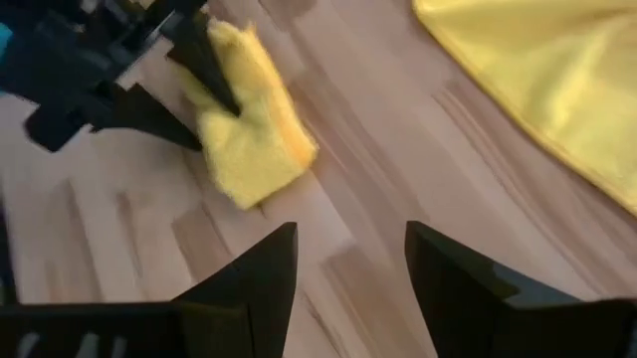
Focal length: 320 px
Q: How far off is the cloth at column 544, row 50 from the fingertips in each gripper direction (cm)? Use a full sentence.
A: To bring the fingertips to the cloth at column 544, row 50, the gripper must move 14.3 cm right, 6.3 cm up and 14.3 cm forward.
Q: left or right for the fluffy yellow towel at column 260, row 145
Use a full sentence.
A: To line up with the fluffy yellow towel at column 260, row 145, the gripper must shift left.
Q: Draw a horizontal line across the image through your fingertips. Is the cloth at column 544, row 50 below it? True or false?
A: False.
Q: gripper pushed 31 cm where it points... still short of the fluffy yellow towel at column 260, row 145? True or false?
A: false
